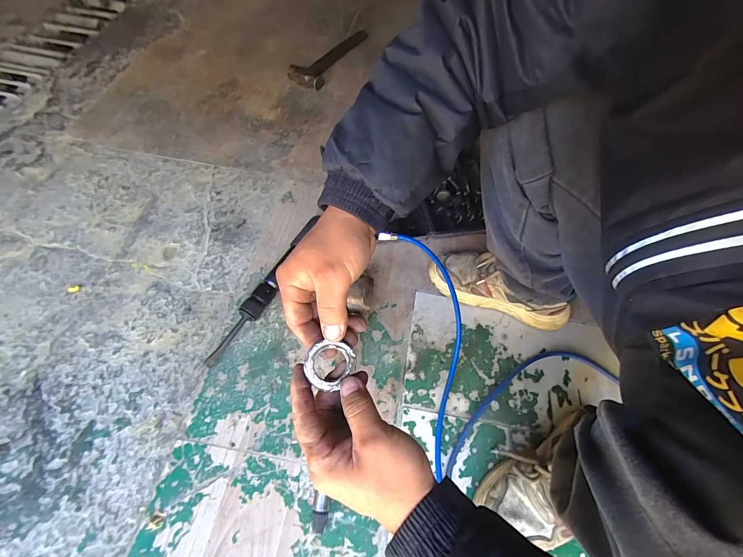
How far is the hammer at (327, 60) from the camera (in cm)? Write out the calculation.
Edge pixels: (287, 76), (368, 36)
True size parallel to the image plane ≈ 29.6 cm
Size in pixels = √((368 - 287)² + (76 - 36)²) = 90 px
Focal length ≈ 320 px
Depth = focal length · true size / size in pixels = 320 · 29.6 / 90 = 105.2 cm
